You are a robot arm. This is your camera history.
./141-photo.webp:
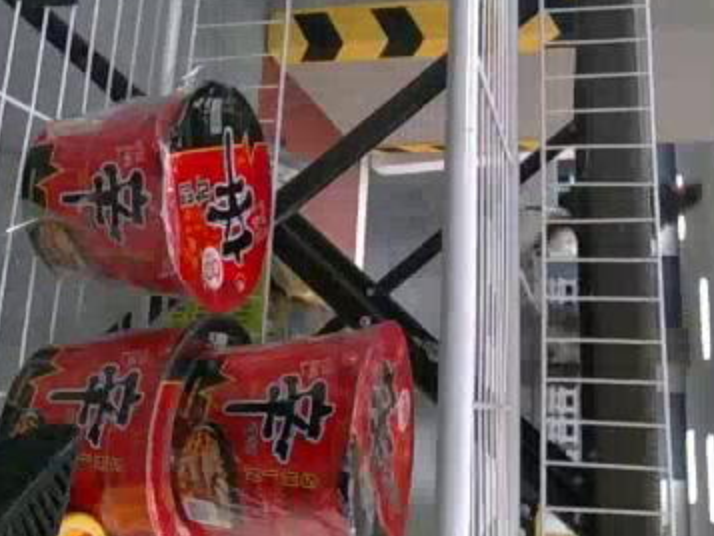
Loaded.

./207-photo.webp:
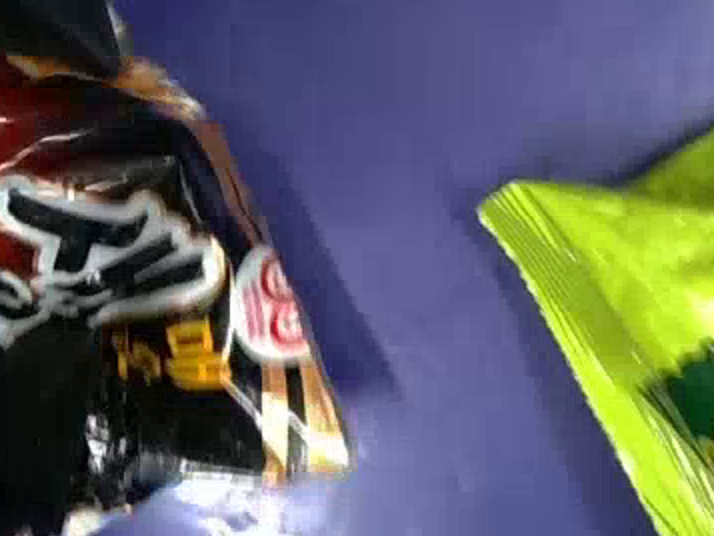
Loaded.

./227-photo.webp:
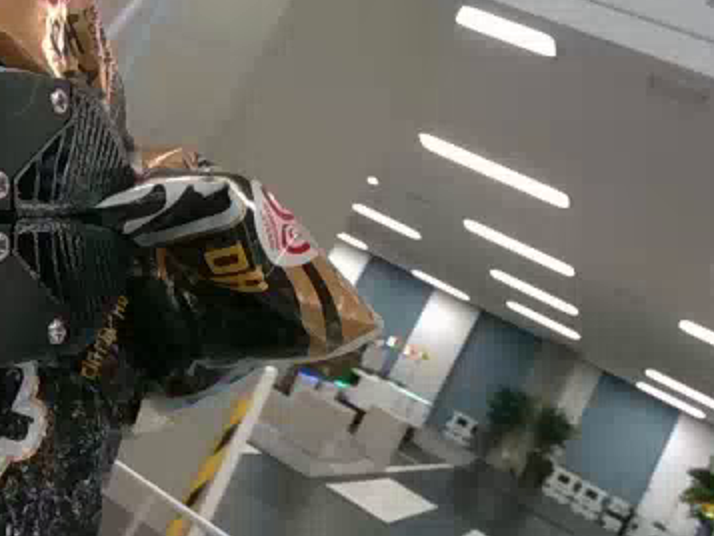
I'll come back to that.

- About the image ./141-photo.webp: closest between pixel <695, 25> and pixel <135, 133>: pixel <135, 133>
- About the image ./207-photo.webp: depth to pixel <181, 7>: 212 mm
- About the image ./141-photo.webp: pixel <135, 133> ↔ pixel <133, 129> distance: 4 mm
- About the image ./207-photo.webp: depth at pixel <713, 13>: 181 mm
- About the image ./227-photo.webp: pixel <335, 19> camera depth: 1698 mm
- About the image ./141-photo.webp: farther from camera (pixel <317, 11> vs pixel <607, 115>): pixel <317, 11>
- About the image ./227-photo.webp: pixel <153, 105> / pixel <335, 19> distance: 433 mm
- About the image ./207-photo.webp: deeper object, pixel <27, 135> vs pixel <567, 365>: pixel <567, 365>
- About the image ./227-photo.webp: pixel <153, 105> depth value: 1612 mm
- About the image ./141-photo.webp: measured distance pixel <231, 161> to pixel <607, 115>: 301 mm
